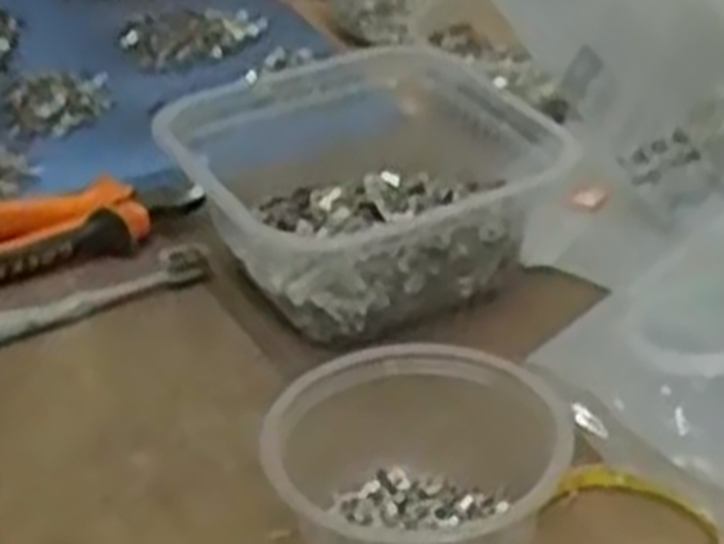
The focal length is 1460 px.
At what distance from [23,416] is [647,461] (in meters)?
0.270

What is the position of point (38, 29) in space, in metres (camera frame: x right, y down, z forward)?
(-0.214, -0.161, 0.994)

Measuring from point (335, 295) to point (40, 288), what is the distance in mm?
154

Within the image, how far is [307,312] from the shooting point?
0.682 meters

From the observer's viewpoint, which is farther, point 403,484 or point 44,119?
point 44,119

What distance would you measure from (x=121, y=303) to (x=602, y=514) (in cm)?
27.1

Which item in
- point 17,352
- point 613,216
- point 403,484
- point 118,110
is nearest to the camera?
point 403,484

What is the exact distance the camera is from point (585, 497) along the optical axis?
1.958 ft

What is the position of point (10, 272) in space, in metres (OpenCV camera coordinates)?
(-0.174, 0.001, 0.736)

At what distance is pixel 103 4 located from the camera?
104.2 cm

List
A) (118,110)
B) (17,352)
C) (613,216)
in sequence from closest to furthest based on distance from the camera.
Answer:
(17,352), (613,216), (118,110)

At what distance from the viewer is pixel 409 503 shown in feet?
1.914

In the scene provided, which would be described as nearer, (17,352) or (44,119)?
(17,352)

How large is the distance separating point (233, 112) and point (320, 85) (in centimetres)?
5.6

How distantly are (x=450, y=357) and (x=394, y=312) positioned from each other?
0.111 metres

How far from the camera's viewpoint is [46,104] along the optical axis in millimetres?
869

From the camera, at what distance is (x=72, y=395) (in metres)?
0.651

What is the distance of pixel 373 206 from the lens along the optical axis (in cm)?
73.1

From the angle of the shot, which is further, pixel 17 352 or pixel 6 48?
pixel 6 48

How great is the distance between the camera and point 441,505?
57.6 cm

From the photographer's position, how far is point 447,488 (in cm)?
58.9

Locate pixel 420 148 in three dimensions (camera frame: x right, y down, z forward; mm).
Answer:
(34, -70, 837)

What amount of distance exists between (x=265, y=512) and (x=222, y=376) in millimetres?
99
